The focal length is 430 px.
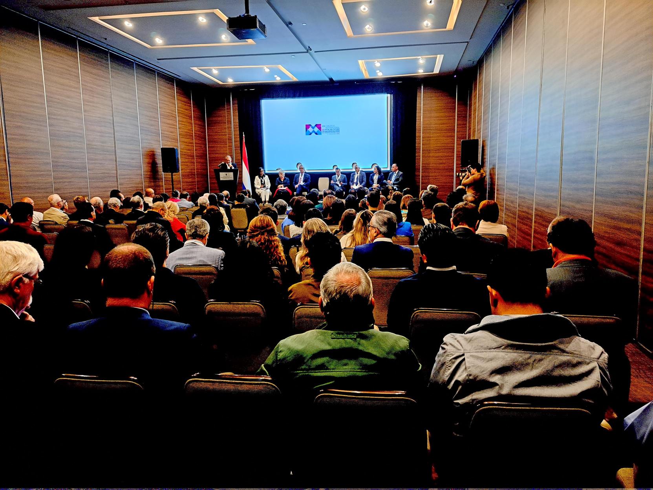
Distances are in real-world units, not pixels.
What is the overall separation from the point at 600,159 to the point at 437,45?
677 centimetres

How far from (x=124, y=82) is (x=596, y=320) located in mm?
11552

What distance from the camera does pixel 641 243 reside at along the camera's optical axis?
3455mm

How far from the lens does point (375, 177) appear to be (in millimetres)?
13438

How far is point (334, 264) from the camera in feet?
9.33

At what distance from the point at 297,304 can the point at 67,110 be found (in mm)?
8601

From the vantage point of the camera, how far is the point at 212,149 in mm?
15086

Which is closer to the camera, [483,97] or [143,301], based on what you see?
[143,301]

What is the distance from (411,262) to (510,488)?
2517 millimetres

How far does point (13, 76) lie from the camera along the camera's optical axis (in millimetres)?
7613

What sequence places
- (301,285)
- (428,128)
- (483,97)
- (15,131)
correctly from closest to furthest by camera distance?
(301,285)
(15,131)
(483,97)
(428,128)

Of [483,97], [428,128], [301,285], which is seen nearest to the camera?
[301,285]

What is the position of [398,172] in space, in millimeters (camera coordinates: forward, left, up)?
(13180, -2194, 2194)

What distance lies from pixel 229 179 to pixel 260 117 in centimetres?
248

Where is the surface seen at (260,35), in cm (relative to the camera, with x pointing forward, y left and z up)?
(689, 104, 333)

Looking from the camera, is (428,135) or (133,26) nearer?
(133,26)

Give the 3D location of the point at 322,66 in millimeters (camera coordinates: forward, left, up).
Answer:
(11719, 95, 4824)

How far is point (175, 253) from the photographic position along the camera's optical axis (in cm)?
376

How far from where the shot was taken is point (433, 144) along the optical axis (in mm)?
14023

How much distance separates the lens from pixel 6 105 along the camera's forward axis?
7473mm

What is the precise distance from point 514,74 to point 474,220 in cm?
482

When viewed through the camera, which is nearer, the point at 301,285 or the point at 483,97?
the point at 301,285

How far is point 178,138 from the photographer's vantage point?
43.5 ft
